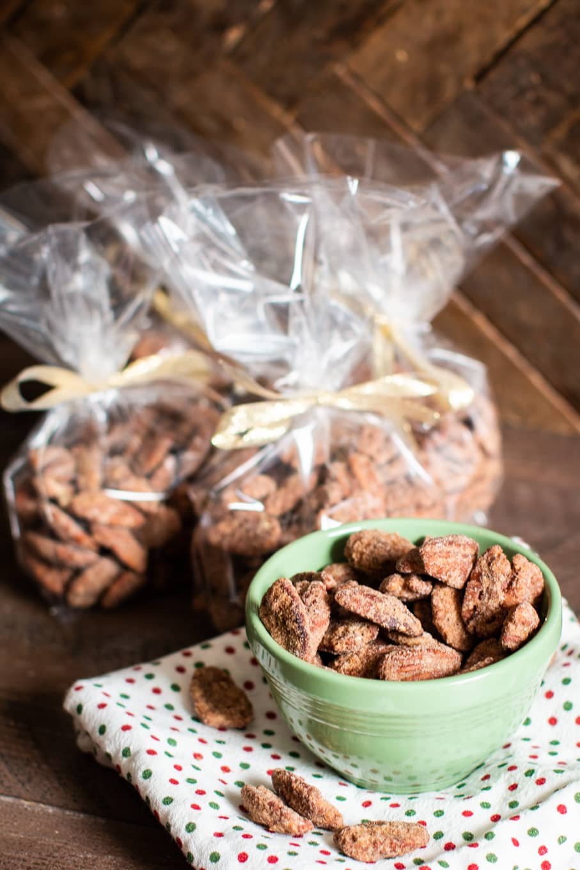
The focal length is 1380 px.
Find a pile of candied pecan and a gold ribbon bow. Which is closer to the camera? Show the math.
Pile of candied pecan: at (406, 607), depth ≈ 50.1 cm
Gold ribbon bow: at (297, 405), depth ≈ 62.2 cm
Compare the depths: 50.1 < 62.2
Closer to the camera: pile of candied pecan
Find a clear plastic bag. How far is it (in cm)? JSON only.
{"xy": [333, 336], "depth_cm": 63.4}
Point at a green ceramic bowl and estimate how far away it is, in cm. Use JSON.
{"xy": [400, 710], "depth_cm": 46.4}
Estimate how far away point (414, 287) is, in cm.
68.1
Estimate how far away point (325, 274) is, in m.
0.624
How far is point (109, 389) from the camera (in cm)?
68.0
